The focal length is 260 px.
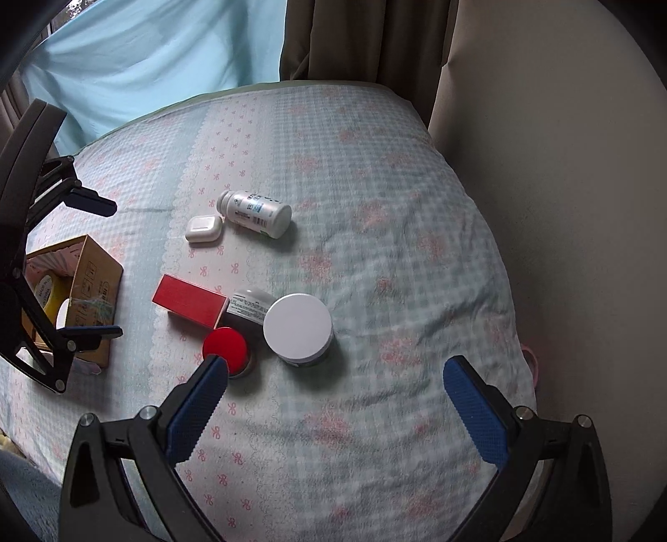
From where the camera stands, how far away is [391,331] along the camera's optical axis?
290 mm

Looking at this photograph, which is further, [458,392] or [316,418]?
[316,418]

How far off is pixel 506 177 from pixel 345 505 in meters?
0.649

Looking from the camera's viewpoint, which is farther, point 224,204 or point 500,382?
point 224,204

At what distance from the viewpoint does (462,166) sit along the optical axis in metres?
0.594

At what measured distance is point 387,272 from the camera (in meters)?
0.321

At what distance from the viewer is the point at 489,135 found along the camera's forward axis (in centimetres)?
45.2

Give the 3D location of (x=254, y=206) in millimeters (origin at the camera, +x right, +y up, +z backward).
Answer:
(-103, 102, -311)

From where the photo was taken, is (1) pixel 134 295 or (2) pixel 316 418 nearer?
(2) pixel 316 418

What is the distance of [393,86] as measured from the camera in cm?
62.4

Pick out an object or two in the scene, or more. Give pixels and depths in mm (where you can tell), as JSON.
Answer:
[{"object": "white earbud case", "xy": [203, 228], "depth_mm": 328}, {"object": "white pill bottle", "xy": [256, 212], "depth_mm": 310}, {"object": "yellow roll", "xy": [50, 292]}, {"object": "white-lidded jar", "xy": [298, 327], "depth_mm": 243}, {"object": "red-lidded jar", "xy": [225, 345], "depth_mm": 248}, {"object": "red box", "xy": [189, 306], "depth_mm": 263}]

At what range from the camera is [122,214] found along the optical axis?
35.3cm

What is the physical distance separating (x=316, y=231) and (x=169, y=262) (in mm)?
225

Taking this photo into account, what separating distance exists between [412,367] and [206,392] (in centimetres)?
23.7

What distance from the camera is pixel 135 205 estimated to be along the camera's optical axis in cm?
35.9

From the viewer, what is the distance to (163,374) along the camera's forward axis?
0.849ft

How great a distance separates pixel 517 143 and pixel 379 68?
49.9cm

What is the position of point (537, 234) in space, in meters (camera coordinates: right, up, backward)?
(0.401, 0.099, -0.377)
